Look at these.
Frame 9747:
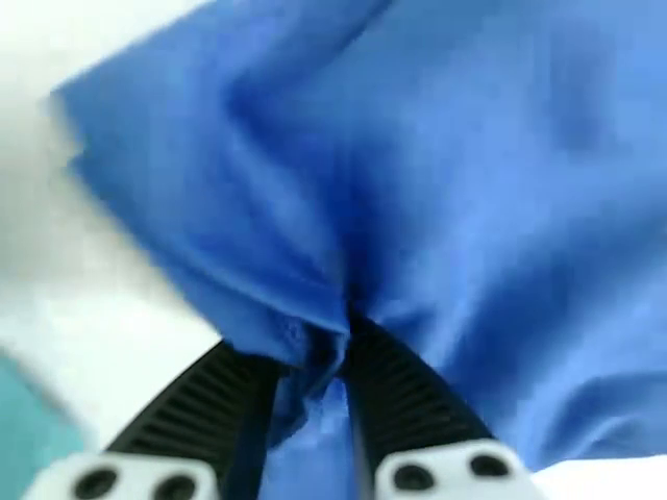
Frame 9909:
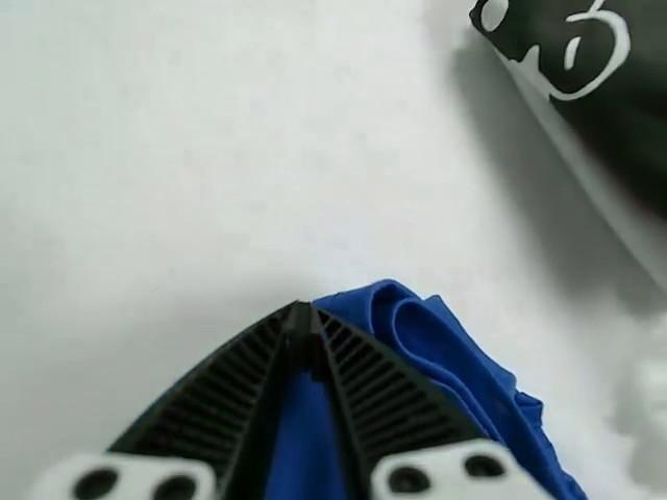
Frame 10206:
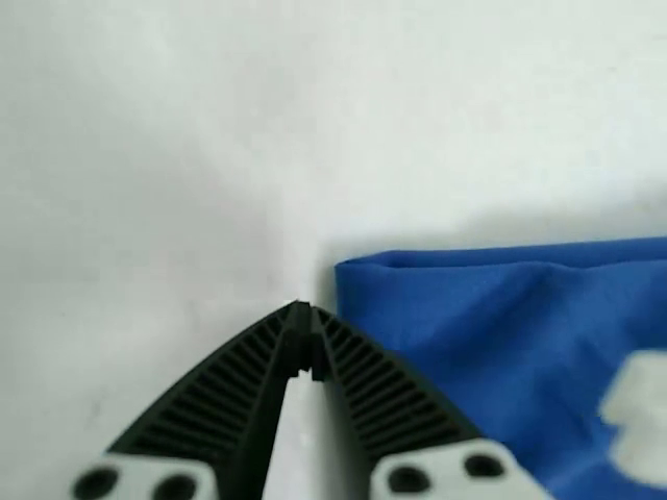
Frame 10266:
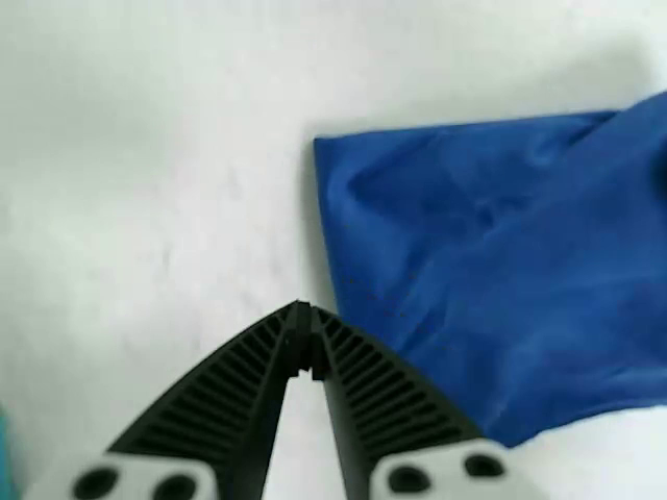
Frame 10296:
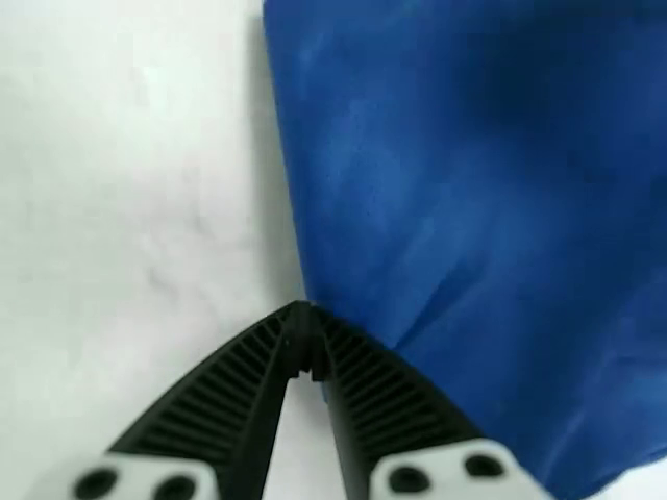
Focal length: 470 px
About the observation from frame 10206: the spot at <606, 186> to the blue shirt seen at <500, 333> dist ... 50 mm
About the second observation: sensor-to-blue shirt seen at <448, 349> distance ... 144 mm
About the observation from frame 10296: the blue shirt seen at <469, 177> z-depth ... 138 mm
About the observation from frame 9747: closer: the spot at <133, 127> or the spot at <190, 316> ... the spot at <133, 127>
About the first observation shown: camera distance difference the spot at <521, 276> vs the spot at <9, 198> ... 25 mm
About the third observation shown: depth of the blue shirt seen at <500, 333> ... 137 mm
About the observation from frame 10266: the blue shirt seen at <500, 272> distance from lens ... 207 mm
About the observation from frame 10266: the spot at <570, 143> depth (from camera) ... 190 mm
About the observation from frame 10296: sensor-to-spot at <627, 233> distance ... 144 mm
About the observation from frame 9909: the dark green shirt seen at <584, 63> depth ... 143 mm
